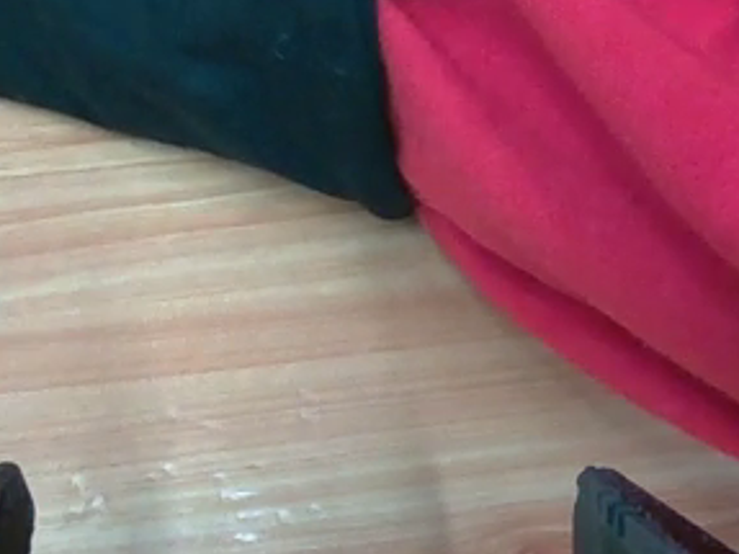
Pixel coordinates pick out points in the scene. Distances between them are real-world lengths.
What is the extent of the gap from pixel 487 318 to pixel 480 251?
3.3cm

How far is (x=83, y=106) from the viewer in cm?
21.5

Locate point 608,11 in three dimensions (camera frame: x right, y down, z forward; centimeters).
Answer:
(3.0, -3.3, 14.2)

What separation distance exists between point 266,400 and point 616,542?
0.10 metres

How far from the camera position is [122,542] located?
18.8cm

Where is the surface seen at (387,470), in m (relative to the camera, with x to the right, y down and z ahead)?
(0.003, 0.036, 0.203)

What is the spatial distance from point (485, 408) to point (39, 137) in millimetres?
103

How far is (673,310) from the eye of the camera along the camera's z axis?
0.15m

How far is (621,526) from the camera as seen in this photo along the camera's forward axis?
0.393ft

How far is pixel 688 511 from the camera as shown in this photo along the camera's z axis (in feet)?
0.70

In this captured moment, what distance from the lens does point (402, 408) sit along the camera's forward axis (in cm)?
20.9

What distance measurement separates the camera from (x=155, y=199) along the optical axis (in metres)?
0.22

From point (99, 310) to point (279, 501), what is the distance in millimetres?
49

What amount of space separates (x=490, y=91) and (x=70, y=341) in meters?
0.09

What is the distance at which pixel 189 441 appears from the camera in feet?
0.65

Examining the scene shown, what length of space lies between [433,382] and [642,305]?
0.07 meters

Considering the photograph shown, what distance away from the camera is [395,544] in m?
0.20

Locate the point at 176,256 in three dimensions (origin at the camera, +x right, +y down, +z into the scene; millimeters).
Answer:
(-37, -4, 215)
